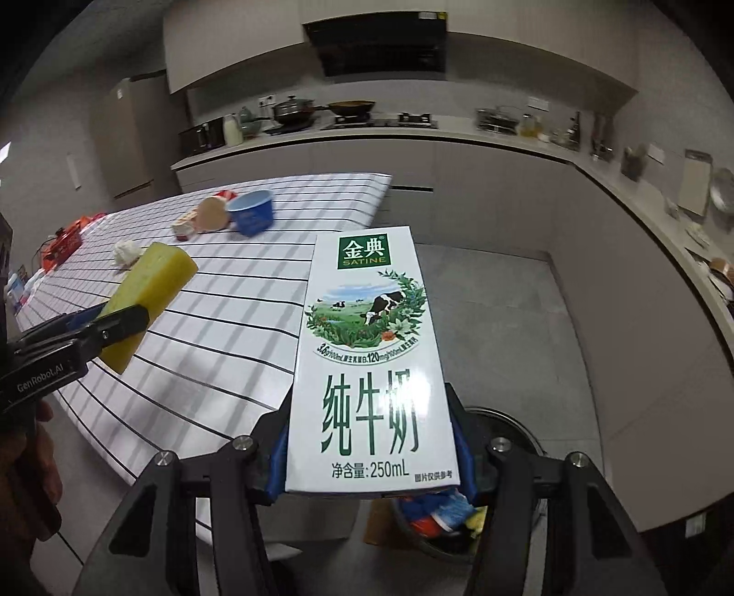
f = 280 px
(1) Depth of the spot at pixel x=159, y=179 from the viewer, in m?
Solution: 1.676 m
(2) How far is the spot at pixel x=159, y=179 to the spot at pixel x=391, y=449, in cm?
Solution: 267.3 cm
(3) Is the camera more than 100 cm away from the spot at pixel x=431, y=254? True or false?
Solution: true
